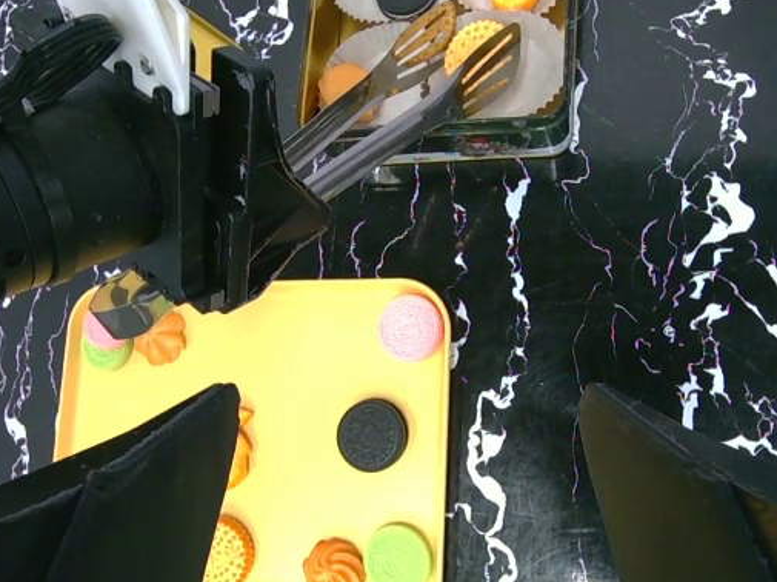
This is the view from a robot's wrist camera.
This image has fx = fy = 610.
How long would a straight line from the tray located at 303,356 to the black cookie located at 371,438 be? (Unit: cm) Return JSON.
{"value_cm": 7.8}
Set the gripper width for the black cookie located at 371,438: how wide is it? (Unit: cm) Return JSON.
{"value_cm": 4.7}
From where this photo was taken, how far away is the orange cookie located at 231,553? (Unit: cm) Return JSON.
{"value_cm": 40.2}
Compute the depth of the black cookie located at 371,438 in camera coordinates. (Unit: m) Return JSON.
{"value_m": 0.383}
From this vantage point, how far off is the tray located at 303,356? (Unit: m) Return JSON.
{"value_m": 0.418}
